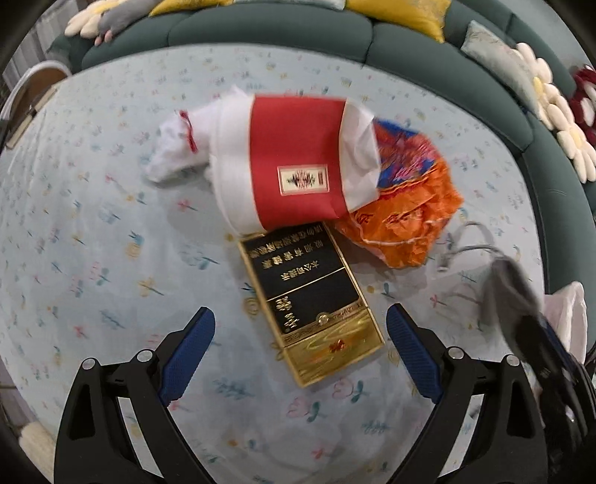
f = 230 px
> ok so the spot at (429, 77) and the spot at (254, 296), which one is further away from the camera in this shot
the spot at (429, 77)
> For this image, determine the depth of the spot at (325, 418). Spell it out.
eleven centimetres
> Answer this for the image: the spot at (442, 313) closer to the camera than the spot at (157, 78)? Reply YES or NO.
YES
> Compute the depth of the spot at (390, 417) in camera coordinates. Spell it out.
eleven centimetres
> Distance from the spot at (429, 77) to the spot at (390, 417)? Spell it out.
seventy-eight centimetres
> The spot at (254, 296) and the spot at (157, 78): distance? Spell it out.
thirty-two centimetres
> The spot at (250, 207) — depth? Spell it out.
eleven centimetres
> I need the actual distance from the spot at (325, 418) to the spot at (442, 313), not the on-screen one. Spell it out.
eleven centimetres
